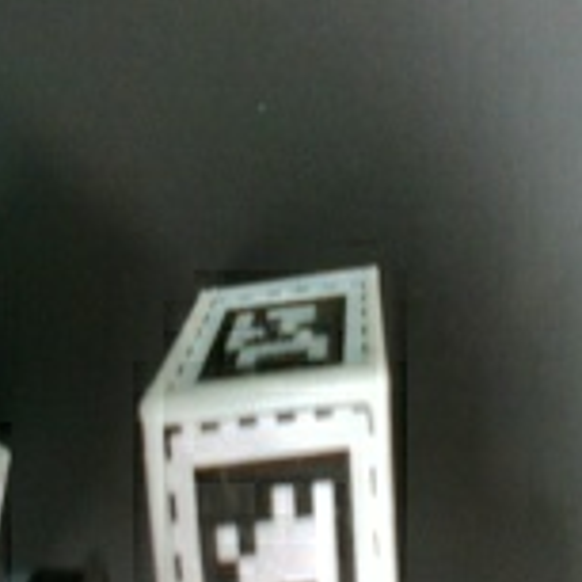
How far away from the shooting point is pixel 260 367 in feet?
0.264

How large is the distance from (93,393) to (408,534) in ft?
0.189

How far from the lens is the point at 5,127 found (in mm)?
103

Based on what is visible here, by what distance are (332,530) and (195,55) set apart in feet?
0.162

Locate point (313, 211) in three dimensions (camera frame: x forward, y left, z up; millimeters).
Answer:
(100, -4, 7)

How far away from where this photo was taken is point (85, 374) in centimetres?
10.8

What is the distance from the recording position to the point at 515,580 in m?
0.105

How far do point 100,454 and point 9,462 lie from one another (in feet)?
0.055

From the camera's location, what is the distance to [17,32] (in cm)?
10.1

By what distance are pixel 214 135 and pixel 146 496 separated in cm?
3.9

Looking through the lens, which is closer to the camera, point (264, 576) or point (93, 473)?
point (264, 576)

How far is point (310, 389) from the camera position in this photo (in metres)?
0.073

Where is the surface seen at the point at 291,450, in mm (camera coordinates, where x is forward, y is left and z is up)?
(74, 0, -11)

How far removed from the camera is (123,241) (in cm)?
10.4

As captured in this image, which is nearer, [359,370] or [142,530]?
[359,370]

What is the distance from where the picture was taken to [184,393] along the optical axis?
77 mm

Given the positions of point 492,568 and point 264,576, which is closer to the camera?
point 264,576

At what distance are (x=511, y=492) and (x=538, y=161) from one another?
3.2 centimetres

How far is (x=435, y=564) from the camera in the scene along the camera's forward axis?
10.6 centimetres

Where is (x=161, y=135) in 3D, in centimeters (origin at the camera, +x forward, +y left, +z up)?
(10.1, 2.1, 1.4)
